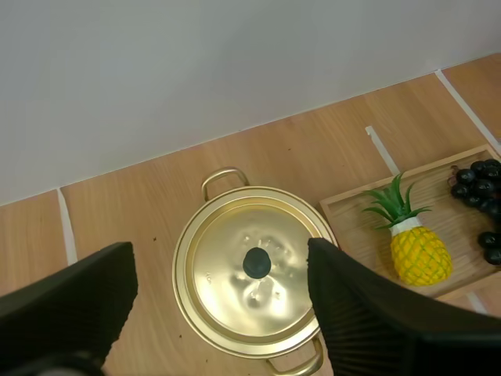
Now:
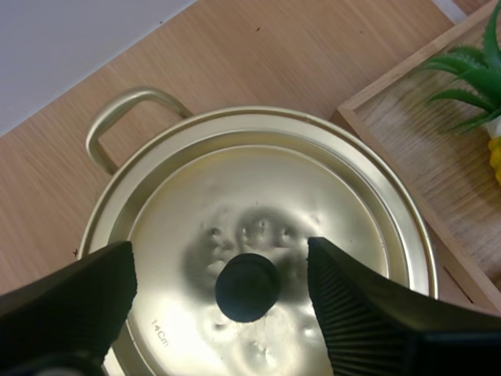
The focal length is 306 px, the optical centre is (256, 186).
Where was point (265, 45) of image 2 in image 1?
[291, 158]
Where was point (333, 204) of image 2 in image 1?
[303, 241]
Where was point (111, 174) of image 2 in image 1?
[206, 201]
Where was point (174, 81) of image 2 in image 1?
[237, 163]
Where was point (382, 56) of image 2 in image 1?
[352, 181]
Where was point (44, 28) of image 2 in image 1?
[177, 116]
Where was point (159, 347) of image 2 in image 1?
[206, 283]
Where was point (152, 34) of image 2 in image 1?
[232, 135]
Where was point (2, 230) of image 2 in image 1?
[119, 214]
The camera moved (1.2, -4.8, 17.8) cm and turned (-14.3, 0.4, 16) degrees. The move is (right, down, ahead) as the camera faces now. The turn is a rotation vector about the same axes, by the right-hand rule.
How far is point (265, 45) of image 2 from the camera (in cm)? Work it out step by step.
In image 1: (291, 158)
Lens distortion: small
Without the rotation = (291, 158) rotated by (14.3, -0.4, -16) degrees = (270, 69)
Disparity in y = 69 - 45 = 24 px
Pixels from centre = 69 - 186 = -117 px
Depth = (focal length · move down - pixels from centre · move ahead) / disparity = (306 · (-4.8) - (-117) · 17.8) / 24 = (-1468.8 - (-2082.6)) / 24 = 613.8 / 24 = 25.6 cm
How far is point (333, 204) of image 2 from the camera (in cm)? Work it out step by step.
In image 1: (303, 241)
Lens distortion: small
Without the rotation = (303, 241) rotated by (14.3, -0.4, -16) degrees = (303, 150)
Disparity in y = 150 - 204 = -54 px
Pixels from centre = 150 - 186 = -36 px
Depth = (focal length · move down - pixels from centre · move ahead) / disparity = (306 · (-4.8) - (-36) · 17.8) / (-54) = (-1468.8 - (-640.8)) / (-54) = -828 / (-54) = 15.3 cm
